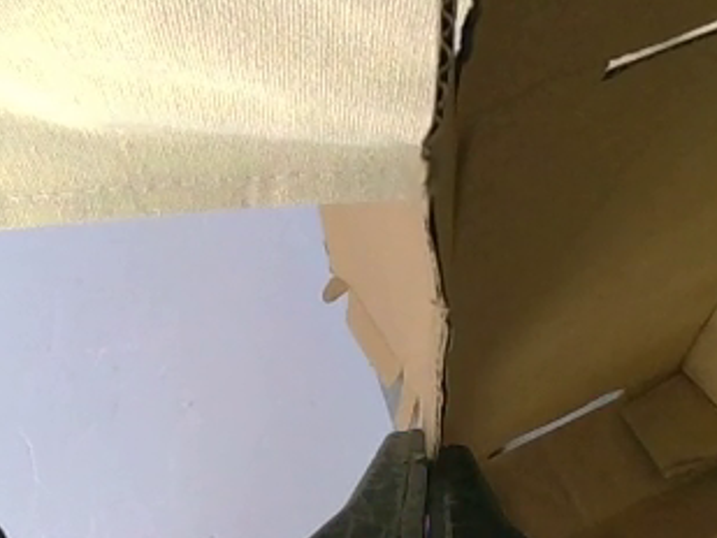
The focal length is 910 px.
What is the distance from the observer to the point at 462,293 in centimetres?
13.2

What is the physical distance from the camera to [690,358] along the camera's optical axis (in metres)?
0.205

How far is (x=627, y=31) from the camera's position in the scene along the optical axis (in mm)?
105

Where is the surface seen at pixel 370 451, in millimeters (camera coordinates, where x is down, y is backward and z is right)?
(160, -788, 11)

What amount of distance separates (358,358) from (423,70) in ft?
2.123

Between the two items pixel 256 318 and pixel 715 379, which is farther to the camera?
pixel 256 318

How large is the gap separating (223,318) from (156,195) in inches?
22.58

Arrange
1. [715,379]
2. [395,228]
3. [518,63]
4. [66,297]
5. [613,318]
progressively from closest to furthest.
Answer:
[518,63] < [613,318] < [715,379] < [395,228] < [66,297]

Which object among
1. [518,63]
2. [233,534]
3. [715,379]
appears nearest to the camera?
[518,63]

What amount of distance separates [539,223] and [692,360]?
9.7cm

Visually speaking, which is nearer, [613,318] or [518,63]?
[518,63]

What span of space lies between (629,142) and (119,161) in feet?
0.517

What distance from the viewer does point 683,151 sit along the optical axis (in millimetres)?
130

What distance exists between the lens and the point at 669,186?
0.136 m

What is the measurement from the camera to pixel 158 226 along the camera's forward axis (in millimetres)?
849

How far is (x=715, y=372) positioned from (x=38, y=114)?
168mm

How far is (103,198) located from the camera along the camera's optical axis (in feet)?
0.830

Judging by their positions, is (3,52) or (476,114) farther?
(3,52)

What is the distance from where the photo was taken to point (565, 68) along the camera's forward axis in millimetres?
105

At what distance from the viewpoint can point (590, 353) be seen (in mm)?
178

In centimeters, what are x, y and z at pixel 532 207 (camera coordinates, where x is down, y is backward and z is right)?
(-0.8, -12.4, 2.4)

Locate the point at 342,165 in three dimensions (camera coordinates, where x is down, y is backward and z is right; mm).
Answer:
(-28, -257, -4)

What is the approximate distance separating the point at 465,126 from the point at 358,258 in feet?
1.776
